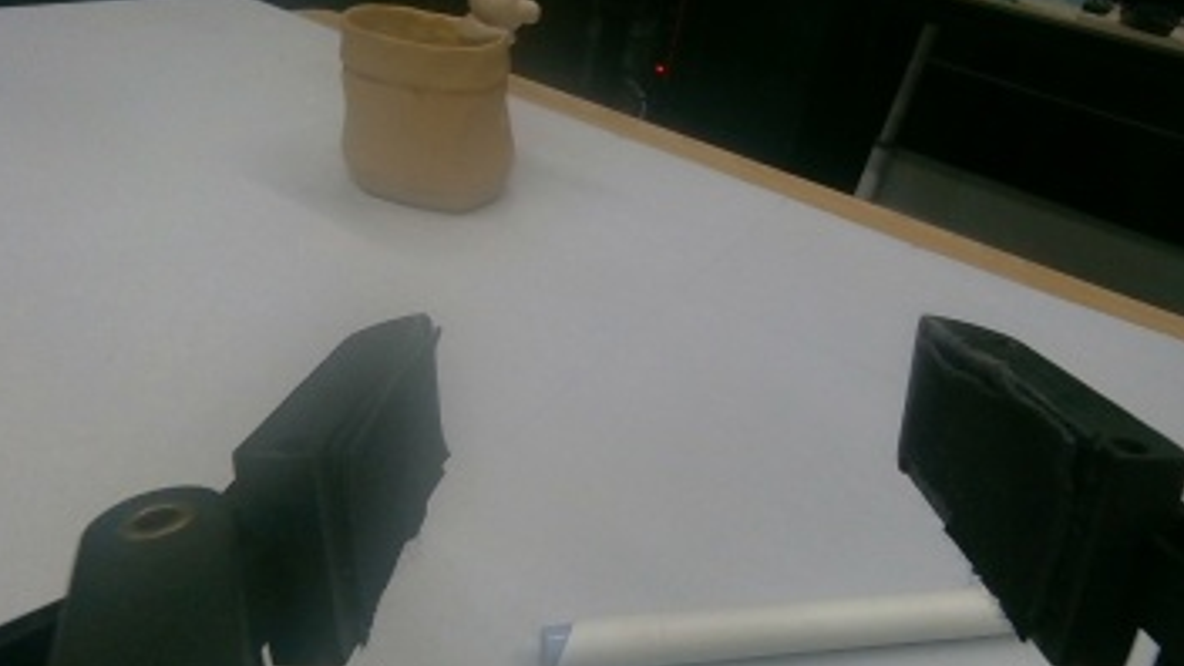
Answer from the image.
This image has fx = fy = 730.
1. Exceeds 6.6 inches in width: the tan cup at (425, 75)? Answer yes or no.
No.
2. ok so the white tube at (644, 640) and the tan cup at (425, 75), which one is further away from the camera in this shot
tan cup
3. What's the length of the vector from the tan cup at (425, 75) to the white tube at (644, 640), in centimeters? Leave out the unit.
25.5
